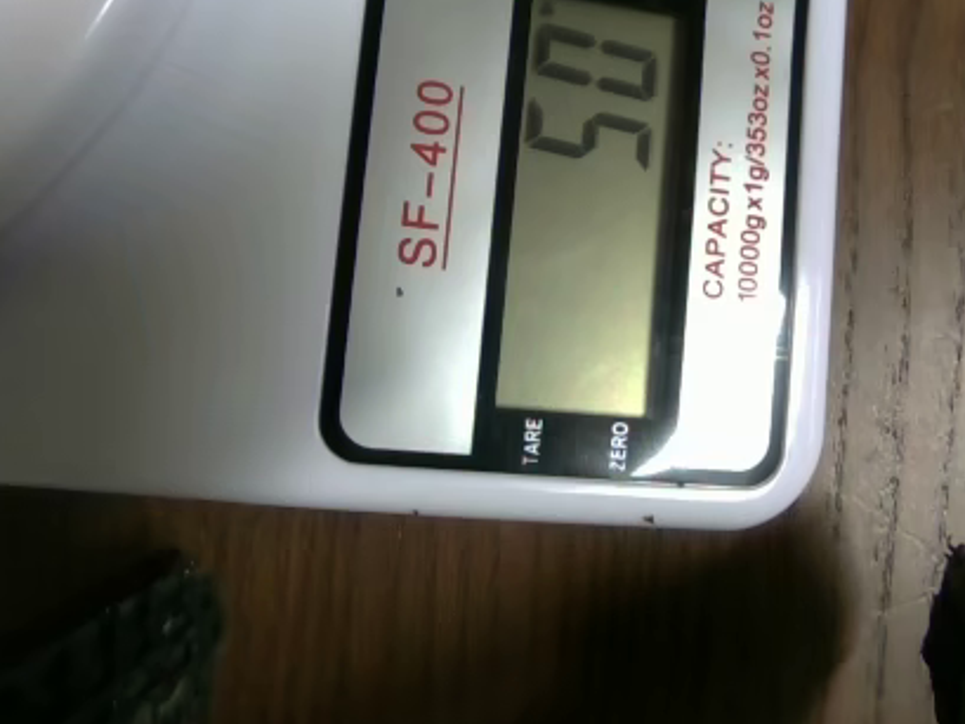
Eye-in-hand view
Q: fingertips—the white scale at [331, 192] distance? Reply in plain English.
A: The separation between the fingertips and the white scale measures 0.058 meters.
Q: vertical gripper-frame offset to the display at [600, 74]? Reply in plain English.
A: According to the wrist camera, the display at [600, 74] sits relative to the claw's center line at 0.059 meters up.
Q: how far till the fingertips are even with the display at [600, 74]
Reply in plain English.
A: Projected onto the approach axis, the distance from the fingertips to the display at [600, 74] comes to 0.031 meters.
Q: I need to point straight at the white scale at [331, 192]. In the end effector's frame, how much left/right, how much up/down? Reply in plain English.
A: Aligning the claw with the white scale at [331, 192] in the gripper's frame takes 0.029 meters left and 0.048 meters up.
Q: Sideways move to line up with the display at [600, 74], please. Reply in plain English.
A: In the left-right direction, the display at [600, 74] is displaced from the claw by 0.003 meters right.
